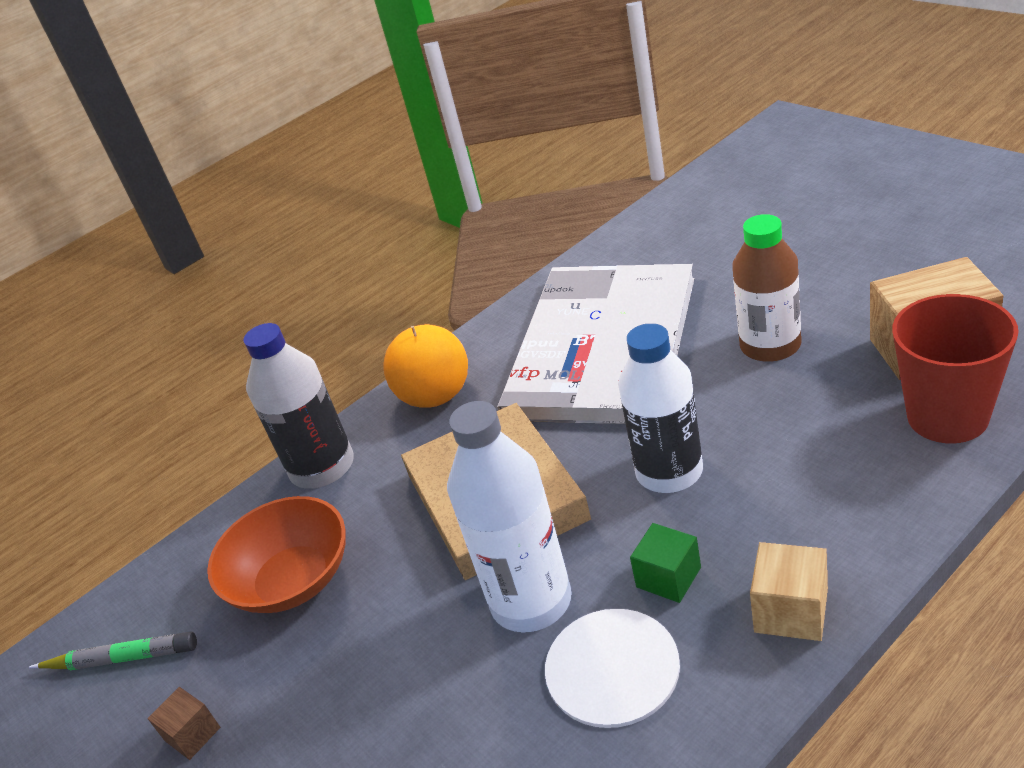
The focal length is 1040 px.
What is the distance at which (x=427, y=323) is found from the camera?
269.6 centimetres

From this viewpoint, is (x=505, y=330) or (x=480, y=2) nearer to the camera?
(x=505, y=330)

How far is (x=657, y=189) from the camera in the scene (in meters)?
1.154

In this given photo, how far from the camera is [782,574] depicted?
26.44 inches

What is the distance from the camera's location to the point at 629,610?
28.50 inches

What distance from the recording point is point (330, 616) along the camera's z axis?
2.568 ft

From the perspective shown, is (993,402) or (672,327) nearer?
(993,402)

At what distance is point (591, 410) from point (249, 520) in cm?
29.5

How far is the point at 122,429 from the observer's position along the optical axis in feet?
8.607

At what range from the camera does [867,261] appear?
0.975 meters

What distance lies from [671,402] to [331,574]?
0.283 metres

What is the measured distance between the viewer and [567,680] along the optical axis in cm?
69.1

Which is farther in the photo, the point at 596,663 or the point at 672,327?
the point at 672,327

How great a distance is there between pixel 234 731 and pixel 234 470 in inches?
68.69

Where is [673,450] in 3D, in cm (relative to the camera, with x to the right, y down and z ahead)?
(12.1, 5.0, 77.7)

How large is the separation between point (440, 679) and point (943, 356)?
45.3cm

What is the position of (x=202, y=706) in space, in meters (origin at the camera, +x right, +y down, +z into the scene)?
(-0.211, 0.219, 0.708)
